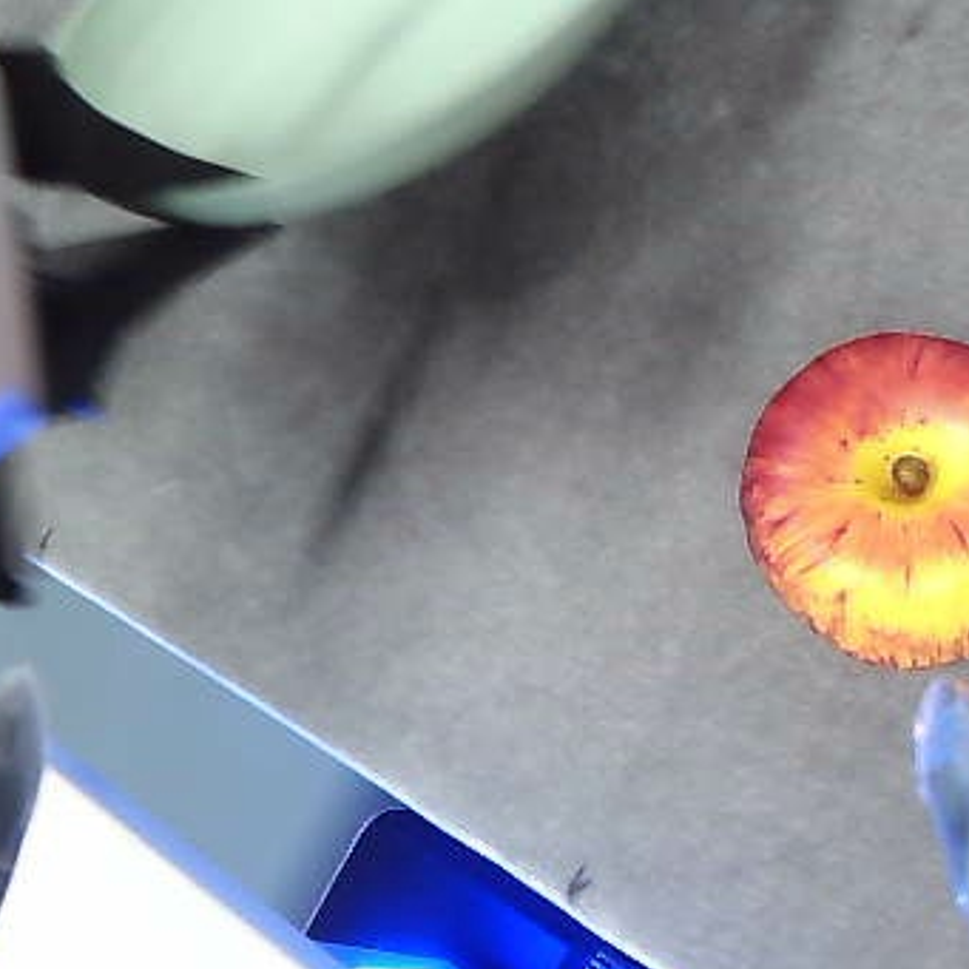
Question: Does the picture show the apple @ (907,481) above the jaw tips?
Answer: Yes.

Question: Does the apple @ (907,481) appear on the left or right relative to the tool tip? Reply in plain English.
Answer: Compared with the jaws, the apple @ (907,481) is off to the right.

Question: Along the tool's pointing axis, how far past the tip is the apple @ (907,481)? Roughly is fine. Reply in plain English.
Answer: Along where the gripper points, the separation between its tips and the apple @ (907,481) is 13 centimeters.

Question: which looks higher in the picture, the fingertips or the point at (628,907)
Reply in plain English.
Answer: In the picture, the fingertips appear higher than the point at (628,907).

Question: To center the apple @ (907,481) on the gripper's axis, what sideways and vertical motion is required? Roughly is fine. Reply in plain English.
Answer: In the gripper's frame, pointing the fingers straight at the apple @ (907,481) calls for a shift of 9 centimeters to the right and 3 centimeters down.

